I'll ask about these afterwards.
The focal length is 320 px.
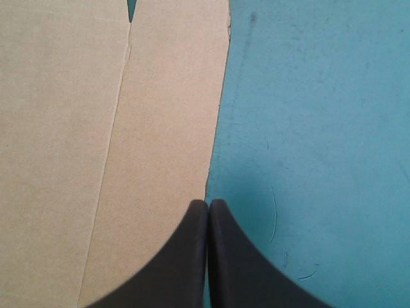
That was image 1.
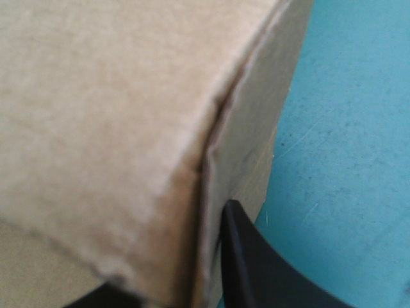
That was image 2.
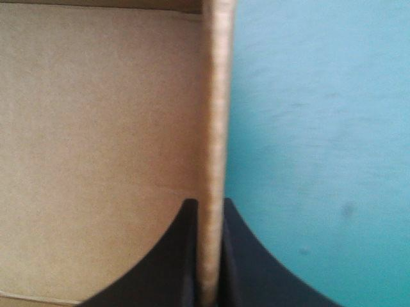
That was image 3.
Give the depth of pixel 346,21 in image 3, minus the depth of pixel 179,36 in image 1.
-12.3 cm
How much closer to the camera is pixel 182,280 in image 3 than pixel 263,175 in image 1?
21.8 cm
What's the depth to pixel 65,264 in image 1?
29.2 cm
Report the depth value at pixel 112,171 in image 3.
17.3 cm
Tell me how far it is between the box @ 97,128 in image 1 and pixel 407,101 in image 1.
28.4 cm
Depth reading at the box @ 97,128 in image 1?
30.6 cm
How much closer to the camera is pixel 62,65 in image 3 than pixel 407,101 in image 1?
11.5 cm
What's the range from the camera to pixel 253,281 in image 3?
6.8 cm
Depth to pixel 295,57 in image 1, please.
29.6 cm
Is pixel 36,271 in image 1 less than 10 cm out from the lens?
Nope
